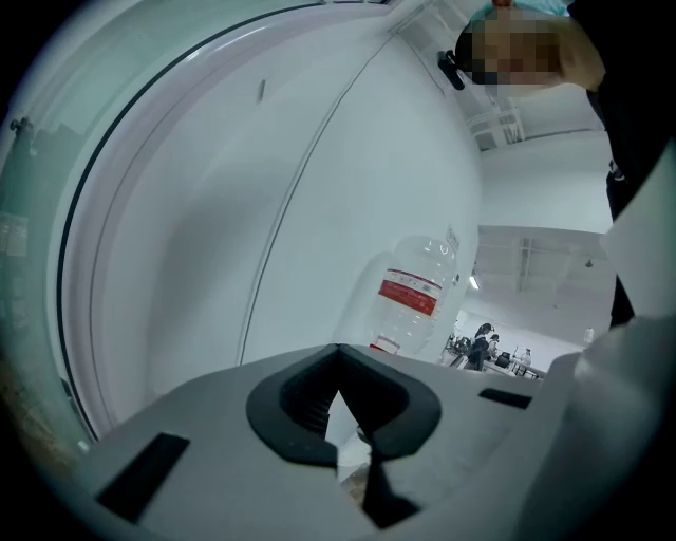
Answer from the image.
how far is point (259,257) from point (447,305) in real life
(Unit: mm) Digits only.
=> 1310
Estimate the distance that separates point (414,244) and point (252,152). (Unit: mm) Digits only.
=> 572
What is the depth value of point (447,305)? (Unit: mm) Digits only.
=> 1094
